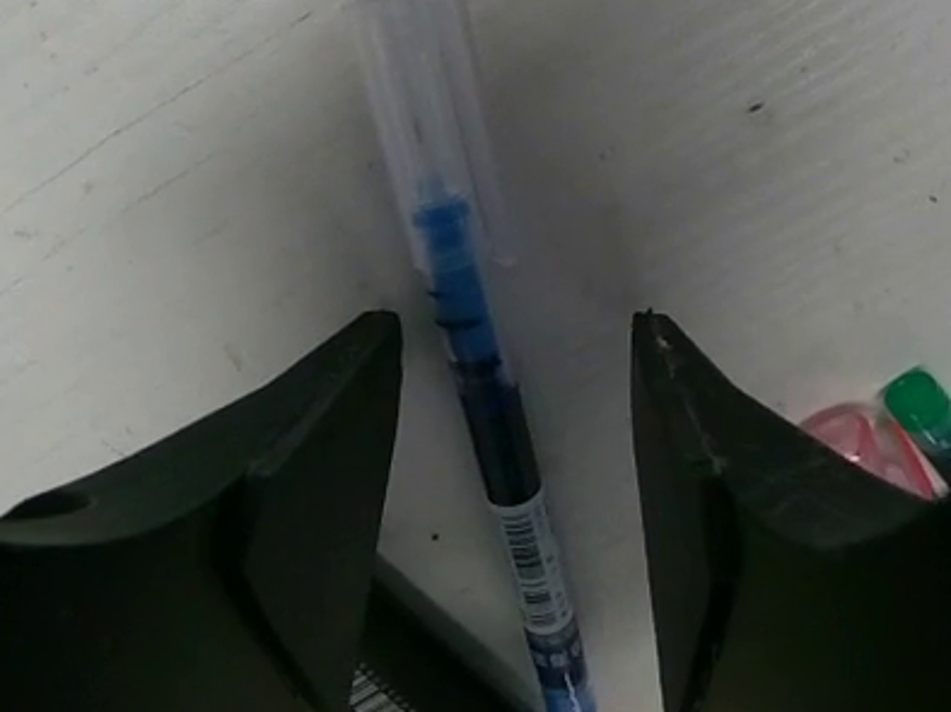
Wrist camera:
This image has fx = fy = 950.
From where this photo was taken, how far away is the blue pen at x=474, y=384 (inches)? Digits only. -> 6.0
